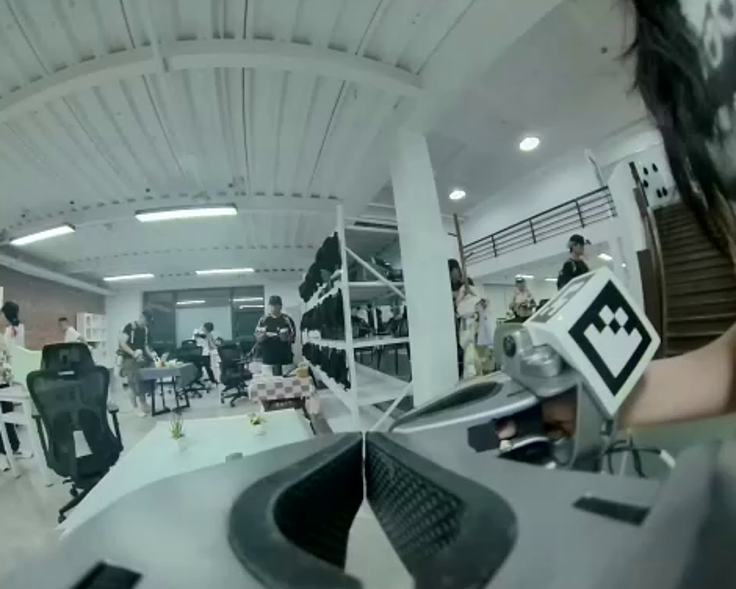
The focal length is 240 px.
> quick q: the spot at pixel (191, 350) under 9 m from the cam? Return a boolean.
true
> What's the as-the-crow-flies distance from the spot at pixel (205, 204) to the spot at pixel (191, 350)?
3.16 m
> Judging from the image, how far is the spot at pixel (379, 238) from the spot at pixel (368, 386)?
1.28 m
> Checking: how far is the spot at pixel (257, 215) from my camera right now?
3.49 m
